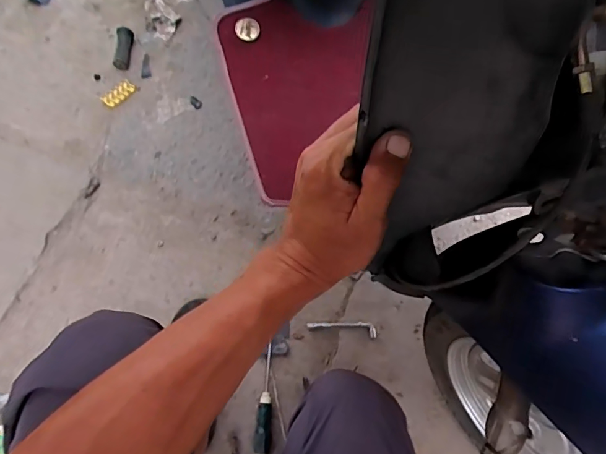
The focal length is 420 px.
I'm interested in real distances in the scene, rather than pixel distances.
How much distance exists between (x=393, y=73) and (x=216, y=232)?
2.582 ft

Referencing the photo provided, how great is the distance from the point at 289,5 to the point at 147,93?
52.6cm

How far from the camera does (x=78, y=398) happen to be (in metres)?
0.27

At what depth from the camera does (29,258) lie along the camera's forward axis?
0.92m

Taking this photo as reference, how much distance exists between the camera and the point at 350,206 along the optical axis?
10.59 inches

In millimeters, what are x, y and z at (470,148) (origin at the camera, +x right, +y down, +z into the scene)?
(105, -49, 264)

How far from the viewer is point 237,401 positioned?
786mm

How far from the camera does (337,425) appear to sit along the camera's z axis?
0.56 m

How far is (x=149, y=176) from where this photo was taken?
1.00 metres

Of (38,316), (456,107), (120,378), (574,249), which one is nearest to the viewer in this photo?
(456,107)

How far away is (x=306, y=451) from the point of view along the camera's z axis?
21.59 inches

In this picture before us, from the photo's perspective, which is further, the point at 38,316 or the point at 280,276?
the point at 38,316

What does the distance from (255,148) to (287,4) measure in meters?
0.26

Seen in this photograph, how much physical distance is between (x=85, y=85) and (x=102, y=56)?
115 mm

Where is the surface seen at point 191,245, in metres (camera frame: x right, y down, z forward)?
(-0.247, 0.042, 0.946)

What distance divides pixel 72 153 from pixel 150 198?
230mm

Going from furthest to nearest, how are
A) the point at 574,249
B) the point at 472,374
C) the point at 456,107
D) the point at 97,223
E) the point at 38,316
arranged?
1. the point at 97,223
2. the point at 38,316
3. the point at 472,374
4. the point at 574,249
5. the point at 456,107

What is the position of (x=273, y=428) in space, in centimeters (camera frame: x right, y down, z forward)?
(-5.3, 36.8, 77.3)

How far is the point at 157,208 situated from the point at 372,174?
2.645 ft

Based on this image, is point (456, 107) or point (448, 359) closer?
point (456, 107)

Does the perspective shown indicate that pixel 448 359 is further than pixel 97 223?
No

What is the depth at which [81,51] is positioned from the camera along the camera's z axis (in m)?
1.13

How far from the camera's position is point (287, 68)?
71.4 centimetres
